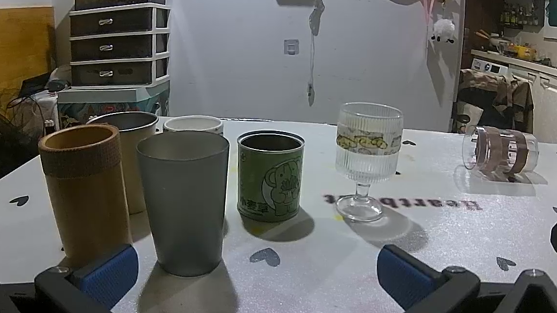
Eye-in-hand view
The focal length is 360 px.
Operator: For the grey metal cup located at x=184, y=167 to reach the location of the green tin cup located at x=270, y=156, what distances along the camera's left/right, up/down and forward/back are needed? In metres, please.
Robot: Right by 0.065 metres, up by 0.010 metres and forward by 0.107 metres
Operator: what move in the camera's directions, left/right, up/down and forward/back, gets the brown cup located at x=81, y=157 to where the green tin cup located at x=270, y=156 is? In metres, please.
Robot: Right by 0.145 metres, up by 0.003 metres and forward by 0.111 metres
Operator: For grasp planning: is the width of the grey metal cup located at x=184, y=167 less than 0.1 metres?
Robot: Yes
Operator: Is the green tin cup located at x=270, y=156 narrow enough to fit between the fingers when they open to 0.03 metres?
Robot: No
